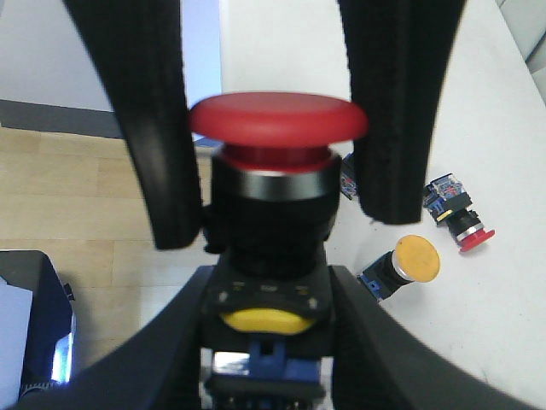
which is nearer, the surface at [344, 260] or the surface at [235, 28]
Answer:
the surface at [344, 260]
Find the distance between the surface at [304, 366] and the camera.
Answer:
8.9 cm
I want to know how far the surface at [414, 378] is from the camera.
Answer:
6.5 cm
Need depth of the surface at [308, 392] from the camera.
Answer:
8.8 cm
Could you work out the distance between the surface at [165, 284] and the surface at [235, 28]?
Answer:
72.0 cm
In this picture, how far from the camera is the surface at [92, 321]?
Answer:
95.1 cm
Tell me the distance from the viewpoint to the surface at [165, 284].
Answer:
103.5 cm
